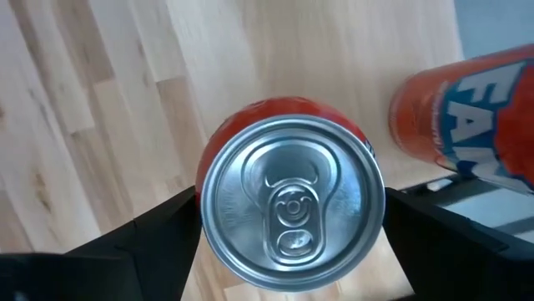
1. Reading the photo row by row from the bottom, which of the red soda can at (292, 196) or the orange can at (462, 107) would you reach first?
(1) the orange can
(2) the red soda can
2
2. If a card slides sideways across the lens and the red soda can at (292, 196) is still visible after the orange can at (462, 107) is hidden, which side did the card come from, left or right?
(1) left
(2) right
2
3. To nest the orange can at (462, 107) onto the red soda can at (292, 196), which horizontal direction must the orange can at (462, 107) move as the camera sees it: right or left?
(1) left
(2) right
1
